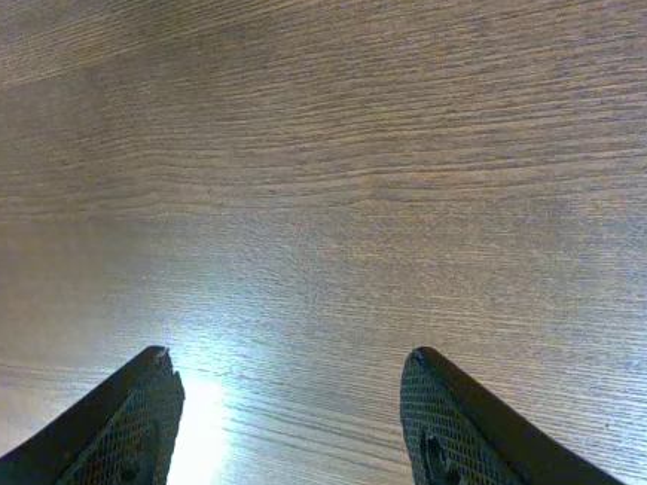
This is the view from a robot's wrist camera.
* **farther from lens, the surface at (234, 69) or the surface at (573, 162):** the surface at (234, 69)
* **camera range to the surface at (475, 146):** 9.3 in
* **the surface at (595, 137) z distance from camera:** 8.5 in
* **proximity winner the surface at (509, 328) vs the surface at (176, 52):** the surface at (509, 328)
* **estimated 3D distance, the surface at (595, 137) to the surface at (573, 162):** 0.5 in
